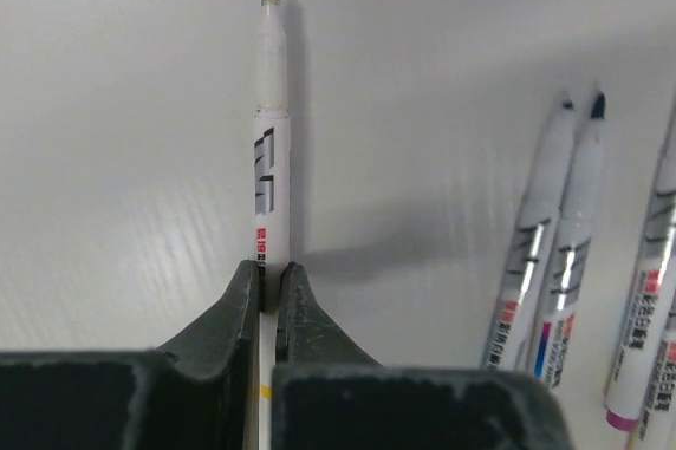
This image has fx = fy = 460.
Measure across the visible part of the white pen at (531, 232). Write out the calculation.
Real size ~ 1.1 cm
Endpoints: (515, 229), (552, 237)
Size in pixels = sqrt((552 - 515)**2 + (237 - 229)**2) = 38 px
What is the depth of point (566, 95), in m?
0.126
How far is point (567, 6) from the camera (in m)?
0.117
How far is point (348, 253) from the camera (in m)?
0.149
